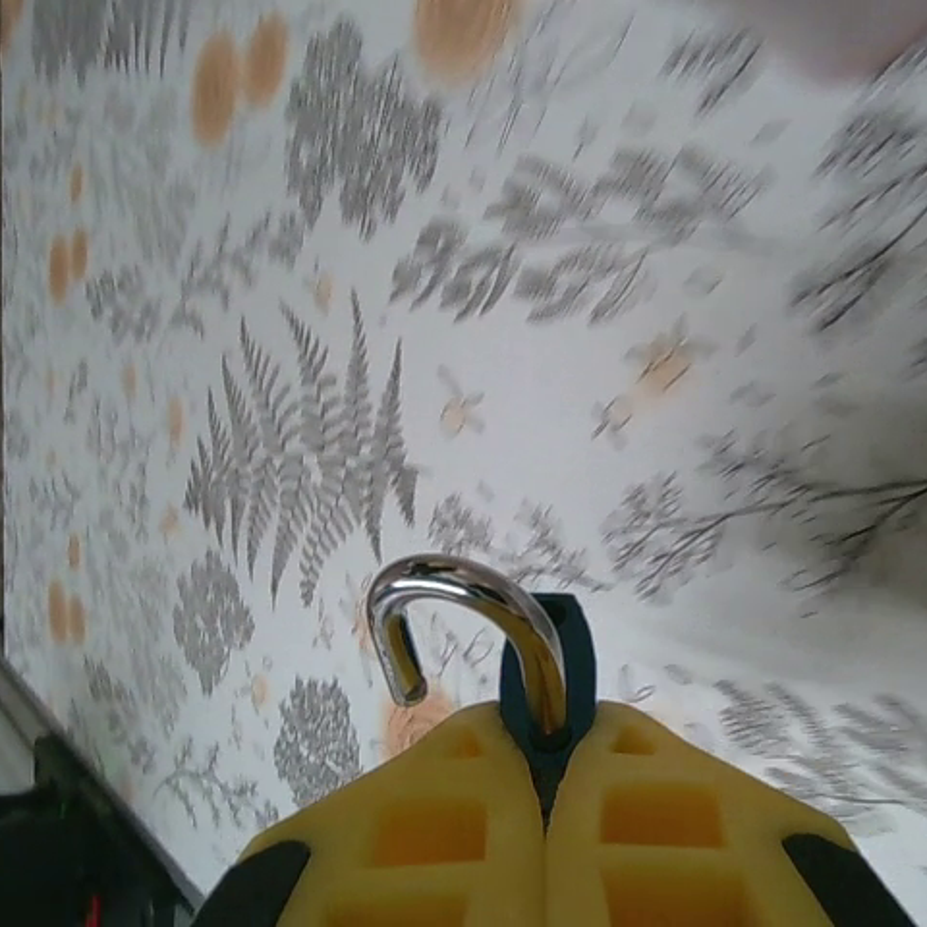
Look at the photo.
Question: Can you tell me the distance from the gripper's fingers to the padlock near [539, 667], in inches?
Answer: approx 0.7 in

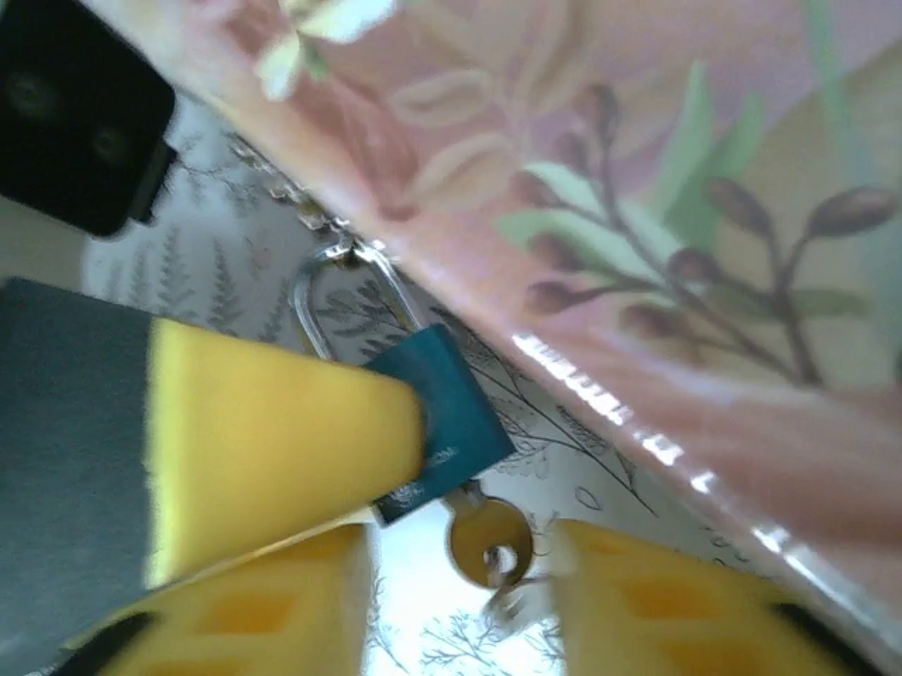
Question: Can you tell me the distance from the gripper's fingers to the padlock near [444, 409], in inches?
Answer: approx 1.0 in

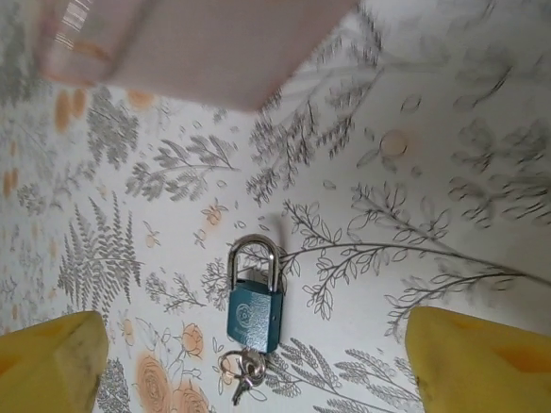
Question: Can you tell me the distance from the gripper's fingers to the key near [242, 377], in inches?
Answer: approx 3.6 in

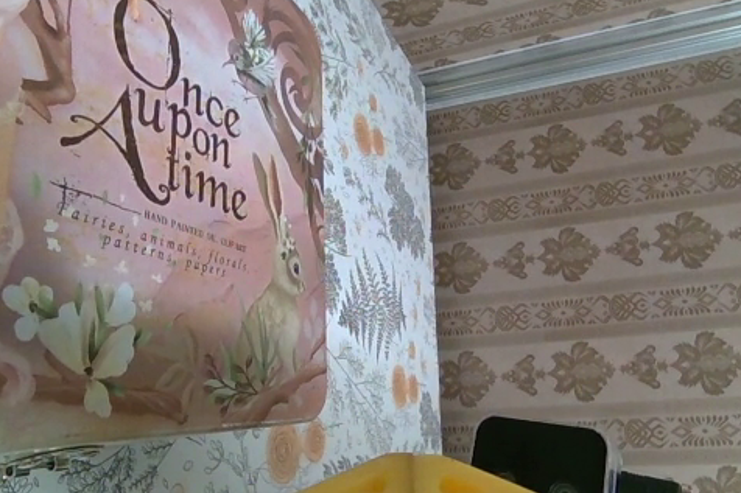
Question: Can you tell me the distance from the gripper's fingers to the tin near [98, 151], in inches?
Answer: approx 4.4 in

